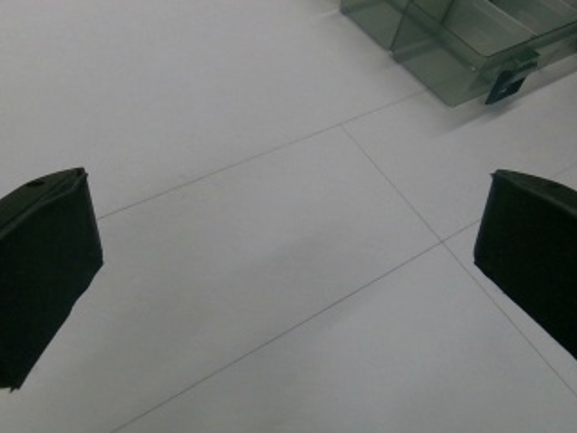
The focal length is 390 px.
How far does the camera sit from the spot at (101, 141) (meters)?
Close to 0.21 m.
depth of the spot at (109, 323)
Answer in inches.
Around 6 in.
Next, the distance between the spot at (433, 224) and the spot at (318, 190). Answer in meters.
Just about 0.06 m.
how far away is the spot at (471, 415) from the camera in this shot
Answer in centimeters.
Estimated at 16 cm.
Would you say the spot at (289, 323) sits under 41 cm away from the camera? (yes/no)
yes
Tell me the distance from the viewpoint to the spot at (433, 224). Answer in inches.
Somewhere near 8 in.
